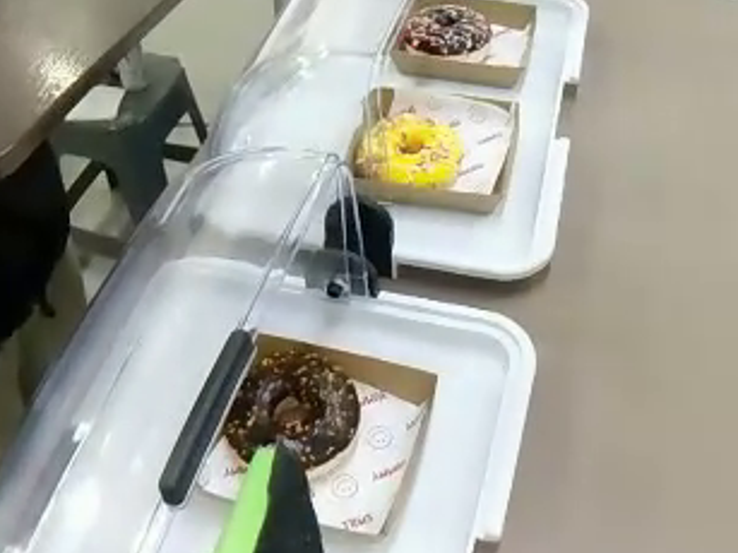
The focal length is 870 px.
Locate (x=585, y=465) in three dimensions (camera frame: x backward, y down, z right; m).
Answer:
(-0.581, 0.132, 0.146)

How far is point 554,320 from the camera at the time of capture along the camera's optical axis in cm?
66.7

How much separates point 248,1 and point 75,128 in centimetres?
118.2

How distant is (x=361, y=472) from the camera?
57.6cm

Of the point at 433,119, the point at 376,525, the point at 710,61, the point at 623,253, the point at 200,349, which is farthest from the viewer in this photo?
the point at 710,61

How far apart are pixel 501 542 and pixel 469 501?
0.034m

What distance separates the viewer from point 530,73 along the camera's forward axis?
2.828 feet

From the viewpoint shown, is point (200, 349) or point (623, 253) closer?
point (200, 349)

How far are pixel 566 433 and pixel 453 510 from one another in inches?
4.07

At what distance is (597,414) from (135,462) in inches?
12.83

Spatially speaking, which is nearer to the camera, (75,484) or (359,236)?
(75,484)

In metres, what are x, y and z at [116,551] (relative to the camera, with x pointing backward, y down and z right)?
(-0.543, 0.181, -0.168)

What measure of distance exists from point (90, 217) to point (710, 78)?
1434 mm

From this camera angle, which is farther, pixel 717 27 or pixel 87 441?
pixel 717 27

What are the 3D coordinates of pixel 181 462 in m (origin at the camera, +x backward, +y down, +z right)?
(-0.372, 0.082, -0.083)

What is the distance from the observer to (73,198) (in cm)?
189.2

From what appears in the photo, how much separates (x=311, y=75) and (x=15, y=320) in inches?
18.89

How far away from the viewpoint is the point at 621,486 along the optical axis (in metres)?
0.570

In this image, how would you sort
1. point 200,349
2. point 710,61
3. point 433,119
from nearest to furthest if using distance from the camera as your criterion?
point 200,349 < point 433,119 < point 710,61

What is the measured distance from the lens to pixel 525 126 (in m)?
0.808

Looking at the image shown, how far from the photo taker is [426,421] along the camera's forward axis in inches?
23.25

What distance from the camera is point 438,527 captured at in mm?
549

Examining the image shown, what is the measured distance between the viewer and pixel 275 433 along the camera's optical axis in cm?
56.9
